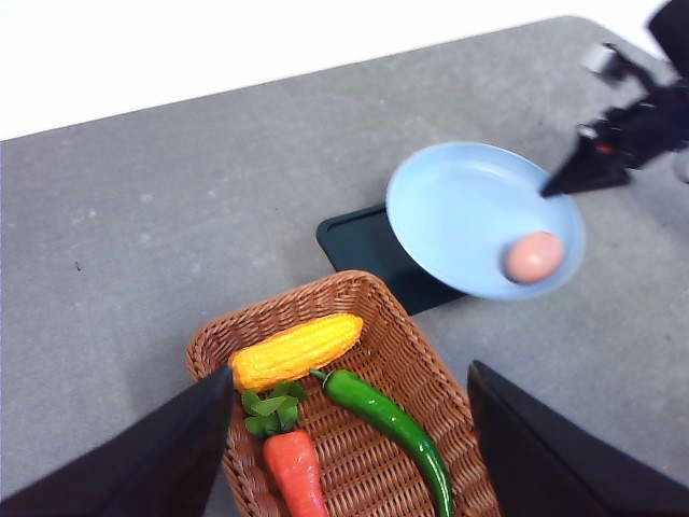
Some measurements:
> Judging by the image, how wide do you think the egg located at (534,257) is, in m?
Approx. 0.064 m
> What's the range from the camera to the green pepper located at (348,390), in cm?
Approx. 43.0 cm
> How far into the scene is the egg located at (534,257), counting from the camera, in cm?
Approx. 49.3 cm
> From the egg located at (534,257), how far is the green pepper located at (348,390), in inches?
Approx. 9.0 in
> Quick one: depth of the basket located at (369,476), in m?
Approx. 0.418 m
